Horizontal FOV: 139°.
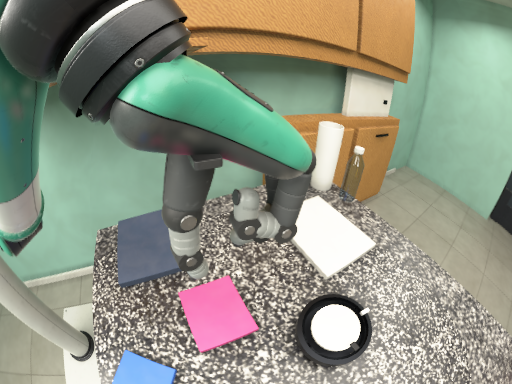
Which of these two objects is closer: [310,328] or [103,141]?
[310,328]

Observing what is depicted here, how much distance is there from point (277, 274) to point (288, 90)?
119.8 centimetres

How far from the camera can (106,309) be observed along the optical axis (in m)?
0.309

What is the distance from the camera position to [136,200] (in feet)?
3.771

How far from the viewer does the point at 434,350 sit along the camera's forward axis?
0.736ft

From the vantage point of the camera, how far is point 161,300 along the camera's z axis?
35.2 cm

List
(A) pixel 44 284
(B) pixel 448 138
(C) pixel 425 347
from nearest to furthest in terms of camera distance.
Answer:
(C) pixel 425 347 → (A) pixel 44 284 → (B) pixel 448 138

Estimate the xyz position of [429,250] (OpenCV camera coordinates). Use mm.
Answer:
(1558, 525, 1399)

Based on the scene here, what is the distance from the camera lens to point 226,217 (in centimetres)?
57.2

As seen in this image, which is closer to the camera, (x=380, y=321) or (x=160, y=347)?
(x=160, y=347)

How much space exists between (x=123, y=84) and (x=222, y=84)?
1.70 inches

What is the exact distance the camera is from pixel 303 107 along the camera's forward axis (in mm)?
1387

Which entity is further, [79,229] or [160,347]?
[79,229]

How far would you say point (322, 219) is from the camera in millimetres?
549

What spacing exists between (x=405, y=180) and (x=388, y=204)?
86.1 cm

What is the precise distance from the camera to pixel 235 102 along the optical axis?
0.293 feet

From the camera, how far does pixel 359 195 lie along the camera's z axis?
1.846 m

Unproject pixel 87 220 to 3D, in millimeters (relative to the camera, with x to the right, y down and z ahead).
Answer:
(-1058, 179, 1025)

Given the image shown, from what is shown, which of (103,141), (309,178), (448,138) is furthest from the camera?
(448,138)

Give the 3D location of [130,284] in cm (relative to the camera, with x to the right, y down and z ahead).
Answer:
(-26.7, 19.7, 36.5)

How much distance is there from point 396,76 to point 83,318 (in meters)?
2.659

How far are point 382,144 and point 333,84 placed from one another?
70.6 centimetres

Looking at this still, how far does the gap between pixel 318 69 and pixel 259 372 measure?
1597 millimetres
